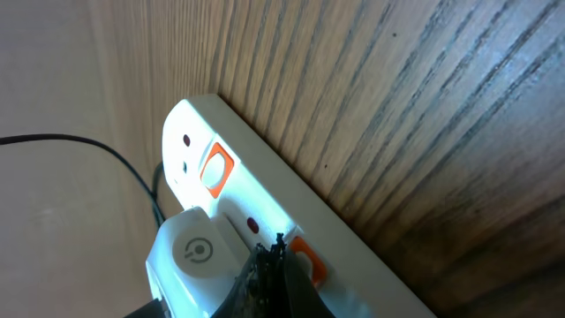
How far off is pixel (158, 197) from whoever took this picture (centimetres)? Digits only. 31.4
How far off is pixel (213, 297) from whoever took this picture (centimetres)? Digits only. 9.0
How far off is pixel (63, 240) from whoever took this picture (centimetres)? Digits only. 52.3
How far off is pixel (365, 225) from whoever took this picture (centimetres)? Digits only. 10.0
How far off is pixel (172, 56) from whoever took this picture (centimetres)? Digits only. 18.1
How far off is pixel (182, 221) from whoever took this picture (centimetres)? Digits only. 10.6
